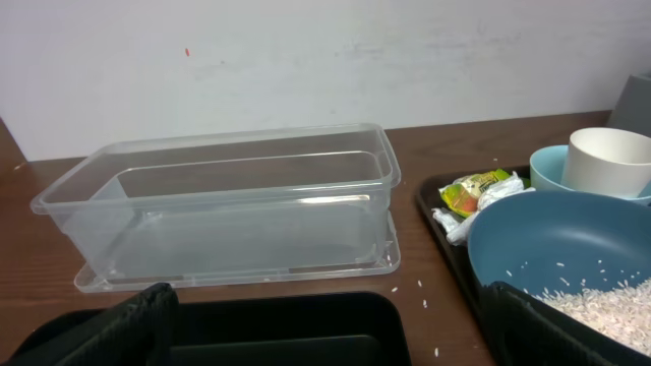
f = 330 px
In the wrist view, how should the gripper be shifted to sit in line with the rice located at [613, 311], in millimetres? Needs 223 millimeters to the right and 129 millimeters down to point at the rice located at [613, 311].
Give me the range from the camera to the rice located at [613, 311]. Give it in millimetres. It's roughly 255 millimeters from the lens.
